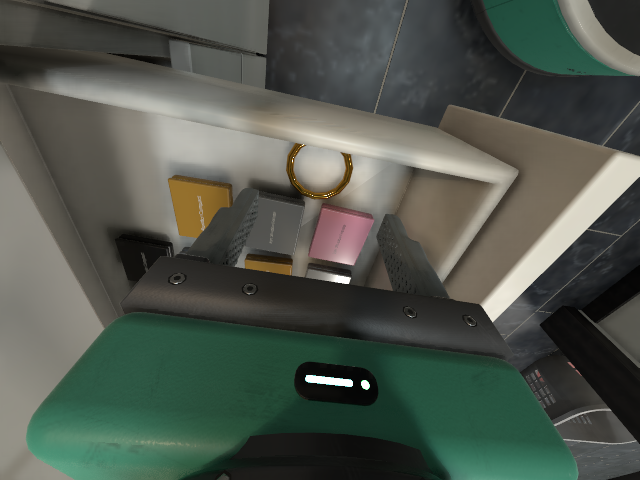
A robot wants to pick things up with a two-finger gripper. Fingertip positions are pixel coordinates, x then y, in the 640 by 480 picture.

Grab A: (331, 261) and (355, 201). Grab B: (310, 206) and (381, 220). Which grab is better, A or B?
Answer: A

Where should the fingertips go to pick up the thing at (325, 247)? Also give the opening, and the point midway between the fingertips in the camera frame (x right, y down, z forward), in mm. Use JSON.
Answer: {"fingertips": [[308, 226], [367, 242]], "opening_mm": 74, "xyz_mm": [22, -6, 286]}

